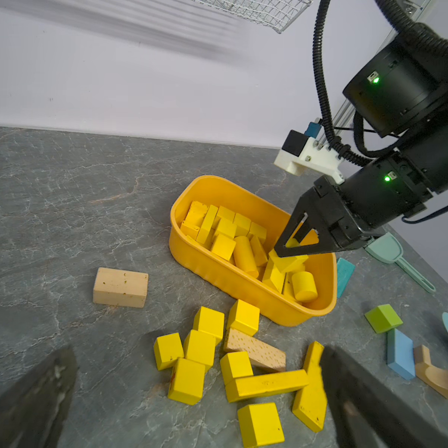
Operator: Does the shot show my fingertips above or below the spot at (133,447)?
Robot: above
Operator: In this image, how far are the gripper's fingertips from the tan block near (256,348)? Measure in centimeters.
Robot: 24.5 centimetres
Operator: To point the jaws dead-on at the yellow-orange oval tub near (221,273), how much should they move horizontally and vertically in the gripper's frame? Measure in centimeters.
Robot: right by 4.0 centimetres and down by 11.9 centimetres
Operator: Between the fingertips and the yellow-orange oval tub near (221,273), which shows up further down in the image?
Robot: the fingertips
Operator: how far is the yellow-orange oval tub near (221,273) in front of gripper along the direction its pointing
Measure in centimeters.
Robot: 20.2 centimetres
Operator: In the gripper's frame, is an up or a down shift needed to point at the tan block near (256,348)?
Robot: down
